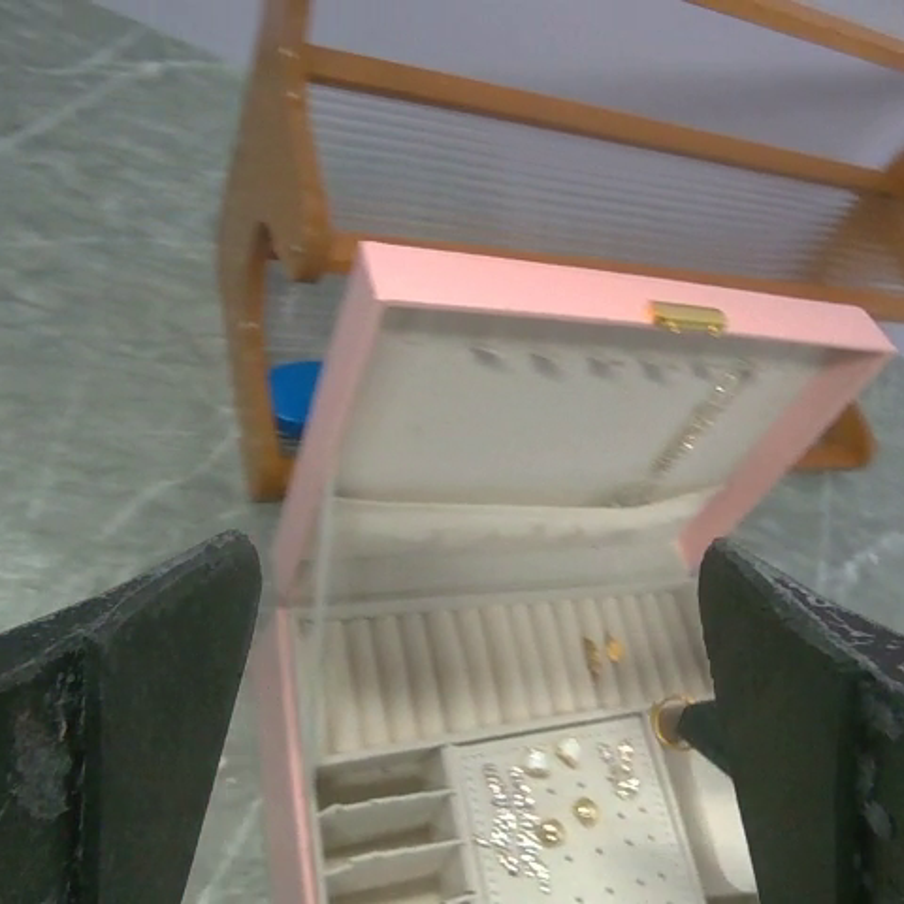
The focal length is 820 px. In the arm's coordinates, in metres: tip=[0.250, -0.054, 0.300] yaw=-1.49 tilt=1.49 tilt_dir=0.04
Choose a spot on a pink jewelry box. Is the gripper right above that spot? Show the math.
Pink jewelry box: pixel (564, 413)
Where the gripper would land: (221, 815)
Error right in the picture ≈ 0.083 m
Error up in the picture ≈ 0.134 m
Picture right, in the arm's axes = (cos(yaw), sin(yaw)) = (cos(-1.49), sin(-1.49)) = (0.081, -0.997)
Picture up, in the arm's axes = (-sin(yaw), cos(yaw)) = (0.997, 0.081)
Move = error right × picture right + error up × picture up = 0.083 × (0.081, -0.997) + 0.134 × (0.997, 0.081) = (0.140, -0.072) m
New position = tip + move = (0.250, -0.054) + (0.140, -0.072) = (0.390, -0.126) m
Distance to move = √(0.140² + (-0.072)²) = 0.157 m
Lined up (within 0.02 m)? 0.157 ≥ 0.02, so no
